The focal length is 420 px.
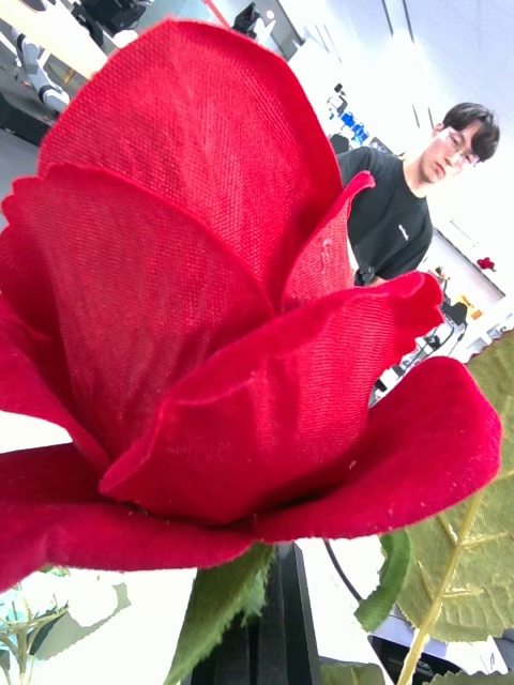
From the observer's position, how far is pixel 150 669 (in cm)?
41.6

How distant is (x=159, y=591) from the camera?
0.483 meters

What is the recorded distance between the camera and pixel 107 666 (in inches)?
15.42

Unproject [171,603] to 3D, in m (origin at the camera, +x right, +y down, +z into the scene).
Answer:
(-0.096, 0.303, 0.483)

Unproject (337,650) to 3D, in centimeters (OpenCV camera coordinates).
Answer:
(12.2, 45.2, 61.0)

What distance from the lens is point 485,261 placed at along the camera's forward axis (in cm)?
444.8

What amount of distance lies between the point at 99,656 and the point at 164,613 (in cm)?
8.9

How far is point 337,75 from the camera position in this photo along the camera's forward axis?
14.609 feet

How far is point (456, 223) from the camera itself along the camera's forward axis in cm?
442.5

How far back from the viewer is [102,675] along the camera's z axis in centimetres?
38.3

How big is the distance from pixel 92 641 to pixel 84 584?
0.121 metres

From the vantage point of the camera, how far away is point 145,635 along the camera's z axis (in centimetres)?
43.6

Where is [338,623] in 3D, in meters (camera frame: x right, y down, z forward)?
(0.132, 0.441, 0.651)

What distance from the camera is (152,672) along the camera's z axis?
1.363ft
